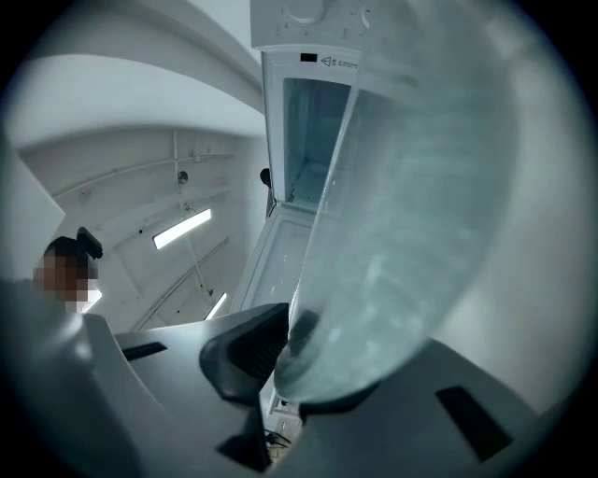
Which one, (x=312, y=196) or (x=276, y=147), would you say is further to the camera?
(x=312, y=196)

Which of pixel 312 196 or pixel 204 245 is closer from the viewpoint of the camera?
pixel 312 196

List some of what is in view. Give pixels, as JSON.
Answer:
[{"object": "plate", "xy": [411, 214]}]

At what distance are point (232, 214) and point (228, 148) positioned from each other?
175.4 cm

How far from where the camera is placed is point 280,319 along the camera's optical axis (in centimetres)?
8.8

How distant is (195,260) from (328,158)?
12.545 feet

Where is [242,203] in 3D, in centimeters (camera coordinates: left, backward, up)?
(153.1, -360.5, 94.6)

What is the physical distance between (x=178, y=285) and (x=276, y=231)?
12.432 feet

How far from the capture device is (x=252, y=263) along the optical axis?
0.314 metres

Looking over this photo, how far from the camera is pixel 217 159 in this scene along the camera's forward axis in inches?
105.28

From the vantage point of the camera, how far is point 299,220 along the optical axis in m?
0.370

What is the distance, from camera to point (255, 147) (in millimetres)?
2842

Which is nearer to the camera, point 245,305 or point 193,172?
point 245,305

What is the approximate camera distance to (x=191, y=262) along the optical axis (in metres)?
2.972

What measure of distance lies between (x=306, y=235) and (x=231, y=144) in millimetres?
3638

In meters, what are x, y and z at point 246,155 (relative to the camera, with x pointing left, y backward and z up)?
(1.261, -2.964, 1.994)

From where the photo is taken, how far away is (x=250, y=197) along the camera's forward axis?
3.492 m

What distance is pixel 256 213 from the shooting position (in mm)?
3701
